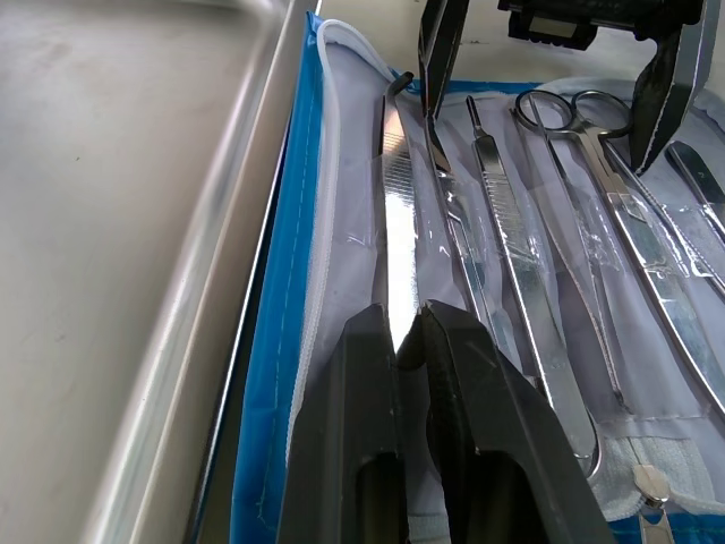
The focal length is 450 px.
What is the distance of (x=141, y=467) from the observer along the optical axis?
3.83 inches

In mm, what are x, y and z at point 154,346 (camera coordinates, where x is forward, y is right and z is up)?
(118, -56, -20)

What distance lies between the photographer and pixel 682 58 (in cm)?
14.8

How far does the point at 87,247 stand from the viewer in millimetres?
135

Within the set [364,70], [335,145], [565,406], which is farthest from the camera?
[364,70]

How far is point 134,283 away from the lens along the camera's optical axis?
12.9 cm

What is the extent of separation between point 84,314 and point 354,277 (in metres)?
0.079

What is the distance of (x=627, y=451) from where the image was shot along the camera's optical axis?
0.094 meters

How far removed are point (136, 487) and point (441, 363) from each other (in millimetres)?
73

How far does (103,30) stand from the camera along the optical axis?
0.660ft

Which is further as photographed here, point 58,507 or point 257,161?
point 257,161

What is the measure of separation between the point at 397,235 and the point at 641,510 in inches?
3.13

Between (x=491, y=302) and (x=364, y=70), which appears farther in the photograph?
(x=364, y=70)

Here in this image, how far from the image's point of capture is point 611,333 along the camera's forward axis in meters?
0.110

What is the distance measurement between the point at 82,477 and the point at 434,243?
4.02 inches

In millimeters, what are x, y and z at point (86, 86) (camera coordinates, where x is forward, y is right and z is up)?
(179, -114, 76)

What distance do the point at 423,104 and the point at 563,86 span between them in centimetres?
6.3

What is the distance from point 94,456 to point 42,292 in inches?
2.08

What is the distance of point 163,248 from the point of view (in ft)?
0.444

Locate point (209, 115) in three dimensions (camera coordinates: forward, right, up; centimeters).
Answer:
(17.0, -6.0, 6.0)

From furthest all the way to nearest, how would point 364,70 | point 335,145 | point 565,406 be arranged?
point 364,70 → point 335,145 → point 565,406

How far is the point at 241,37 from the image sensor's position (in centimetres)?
19.9

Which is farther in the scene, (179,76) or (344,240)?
(179,76)
